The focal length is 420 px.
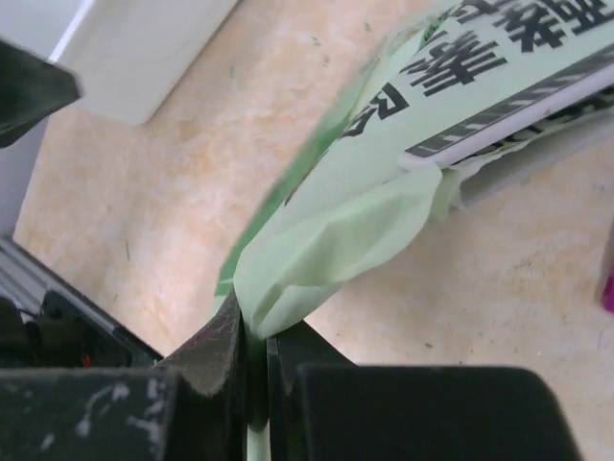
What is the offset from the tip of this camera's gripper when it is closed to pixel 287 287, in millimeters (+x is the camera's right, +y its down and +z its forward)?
(11, -8, -47)

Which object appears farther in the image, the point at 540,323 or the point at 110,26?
the point at 110,26

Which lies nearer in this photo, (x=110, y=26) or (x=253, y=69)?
(x=110, y=26)

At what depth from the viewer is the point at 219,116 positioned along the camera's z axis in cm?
44.6

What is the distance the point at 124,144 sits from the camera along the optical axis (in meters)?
0.52

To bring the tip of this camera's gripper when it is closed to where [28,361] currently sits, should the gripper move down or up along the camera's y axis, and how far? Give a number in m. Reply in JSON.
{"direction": "down", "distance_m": 0.115}

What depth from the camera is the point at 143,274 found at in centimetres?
46.9

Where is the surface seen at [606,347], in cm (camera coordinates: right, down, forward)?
(18.0, 7.0, 26.2)

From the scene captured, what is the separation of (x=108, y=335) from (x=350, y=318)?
30.8 cm

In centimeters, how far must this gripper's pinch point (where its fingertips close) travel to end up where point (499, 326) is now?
20.8

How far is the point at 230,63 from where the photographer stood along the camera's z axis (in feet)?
1.48

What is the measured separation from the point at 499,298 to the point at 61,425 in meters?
0.30

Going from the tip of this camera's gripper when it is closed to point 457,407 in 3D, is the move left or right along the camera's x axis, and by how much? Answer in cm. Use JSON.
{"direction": "right", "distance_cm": 2.7}

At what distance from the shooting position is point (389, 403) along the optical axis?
33 millimetres

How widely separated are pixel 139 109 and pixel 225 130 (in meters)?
0.12

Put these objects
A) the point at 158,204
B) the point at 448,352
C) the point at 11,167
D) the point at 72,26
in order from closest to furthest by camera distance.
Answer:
the point at 448,352, the point at 72,26, the point at 158,204, the point at 11,167

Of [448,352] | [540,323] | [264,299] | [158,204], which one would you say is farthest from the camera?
[158,204]

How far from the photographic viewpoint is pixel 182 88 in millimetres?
482

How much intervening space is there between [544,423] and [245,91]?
44.0 centimetres

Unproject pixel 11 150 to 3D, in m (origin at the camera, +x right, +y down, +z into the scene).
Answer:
(-0.479, -0.130, 0.631)

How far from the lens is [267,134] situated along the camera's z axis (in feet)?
1.35

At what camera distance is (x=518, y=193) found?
297 mm

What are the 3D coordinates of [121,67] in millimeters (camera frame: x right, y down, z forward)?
(-189, -166, 408)

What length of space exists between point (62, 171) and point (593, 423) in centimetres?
66.0

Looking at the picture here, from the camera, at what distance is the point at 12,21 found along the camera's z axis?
483 mm

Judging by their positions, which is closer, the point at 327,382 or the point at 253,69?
the point at 327,382

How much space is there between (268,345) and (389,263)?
0.824 ft
